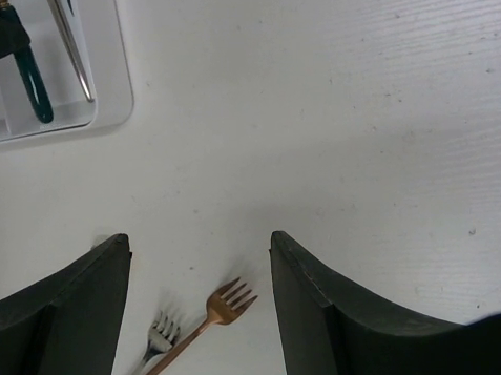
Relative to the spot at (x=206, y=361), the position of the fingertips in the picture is higher.
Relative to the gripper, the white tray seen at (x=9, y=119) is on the left.
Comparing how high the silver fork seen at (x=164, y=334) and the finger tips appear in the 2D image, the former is lower.
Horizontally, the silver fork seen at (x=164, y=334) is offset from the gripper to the left.
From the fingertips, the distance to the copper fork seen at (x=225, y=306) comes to 0.189 metres.
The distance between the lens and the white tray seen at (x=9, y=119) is 0.341 metres.
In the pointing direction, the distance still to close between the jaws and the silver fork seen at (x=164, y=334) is 0.053 metres.
